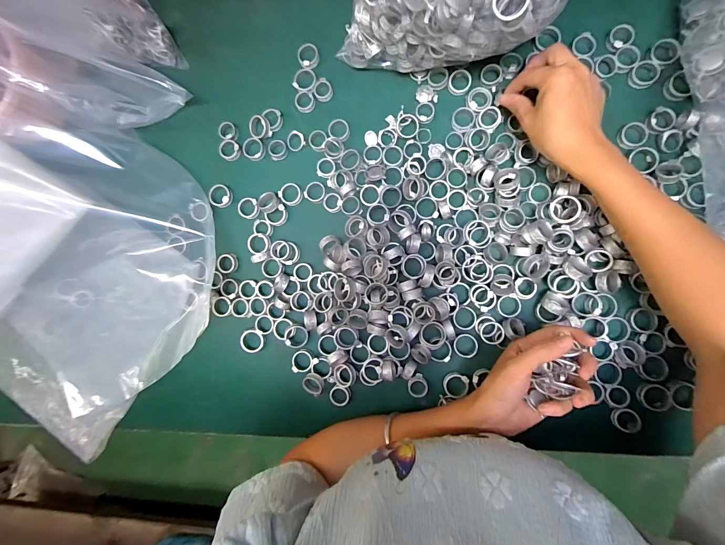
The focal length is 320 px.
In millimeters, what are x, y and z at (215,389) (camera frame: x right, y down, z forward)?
(-195, 155, 431)

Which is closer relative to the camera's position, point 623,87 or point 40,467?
point 623,87

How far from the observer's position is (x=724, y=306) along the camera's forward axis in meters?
0.25

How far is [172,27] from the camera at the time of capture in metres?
0.43

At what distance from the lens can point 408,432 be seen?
332mm

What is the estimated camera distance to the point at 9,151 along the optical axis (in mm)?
356

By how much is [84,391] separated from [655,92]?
2.590ft

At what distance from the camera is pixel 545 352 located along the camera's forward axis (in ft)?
0.94

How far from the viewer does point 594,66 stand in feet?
1.17

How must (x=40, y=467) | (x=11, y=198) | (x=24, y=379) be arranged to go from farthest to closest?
(x=40, y=467), (x=24, y=379), (x=11, y=198)

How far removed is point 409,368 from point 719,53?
0.44m

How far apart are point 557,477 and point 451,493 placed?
0.08 meters

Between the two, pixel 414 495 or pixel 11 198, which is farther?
pixel 11 198

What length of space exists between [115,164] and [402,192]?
1.126 feet

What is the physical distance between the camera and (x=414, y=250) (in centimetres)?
37.0

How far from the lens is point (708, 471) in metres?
0.21

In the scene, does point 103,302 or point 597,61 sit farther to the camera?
point 103,302

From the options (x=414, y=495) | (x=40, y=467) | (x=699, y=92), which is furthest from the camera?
(x=40, y=467)

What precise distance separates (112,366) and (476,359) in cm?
47.3

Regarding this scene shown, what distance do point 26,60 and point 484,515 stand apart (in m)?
0.63

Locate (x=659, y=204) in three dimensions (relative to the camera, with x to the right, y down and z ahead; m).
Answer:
(0.251, -0.058, 0.275)

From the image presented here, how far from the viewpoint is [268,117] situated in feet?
1.33

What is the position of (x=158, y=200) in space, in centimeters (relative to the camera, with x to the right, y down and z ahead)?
(-24.4, -8.6, 39.0)
